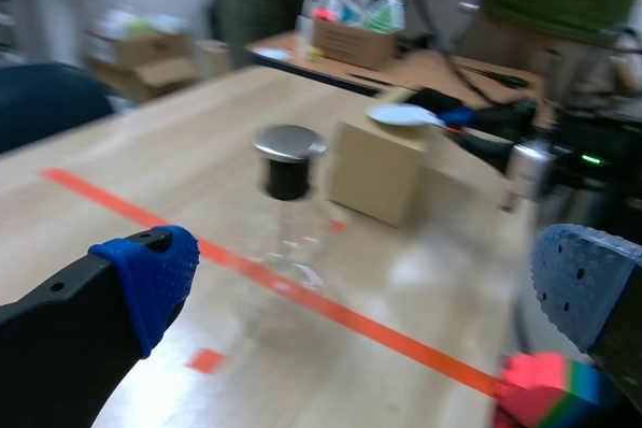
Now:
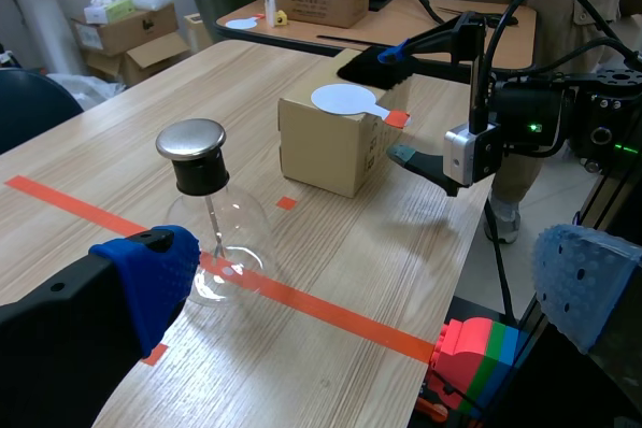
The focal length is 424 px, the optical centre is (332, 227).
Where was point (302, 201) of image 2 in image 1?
[349, 225]
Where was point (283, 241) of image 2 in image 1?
[334, 261]
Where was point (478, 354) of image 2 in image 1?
[558, 389]
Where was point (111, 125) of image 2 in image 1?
[149, 130]
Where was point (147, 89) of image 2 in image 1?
[184, 101]
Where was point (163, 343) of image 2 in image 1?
[220, 353]
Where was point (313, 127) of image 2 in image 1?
[372, 152]
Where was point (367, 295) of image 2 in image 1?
[424, 322]
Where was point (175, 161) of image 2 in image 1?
[273, 161]
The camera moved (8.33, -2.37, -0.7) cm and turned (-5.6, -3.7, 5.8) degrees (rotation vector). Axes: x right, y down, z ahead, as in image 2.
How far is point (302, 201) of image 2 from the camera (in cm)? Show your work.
Match in image 1: (349, 225)
Lens distortion: small
Corrected for the turn = (349, 225) rotated by (5.6, 3.7, -5.8) degrees = (374, 180)
Parallax in x = 374 - 302 = 72 px
Pixels from centre = 374 - 332 = 42 px
Depth = (focal length · move right - pixels from centre · move ahead) / parallax = (424 · 8.33 - 42 · (-0.7)) / 72 = (3531.92 - (-29.4)) / 72 = 3561.32 / 72 = 49.5 cm
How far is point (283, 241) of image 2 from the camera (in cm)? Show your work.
Match in image 1: (334, 261)
Lens distortion: small
Corrected for the turn = (334, 261) rotated by (5.6, 3.7, -5.8) degrees = (363, 218)
Parallax in x = 363 - 283 = 80 px
Pixels from centre = 363 - 332 = 31 px
Depth = (focal length · move right - pixels from centre · move ahead) / parallax = (424 · 8.33 - 31 · (-0.7)) / 80 = (3531.92 - (-21.7)) / 80 = 3553.62 / 80 = 44.4 cm
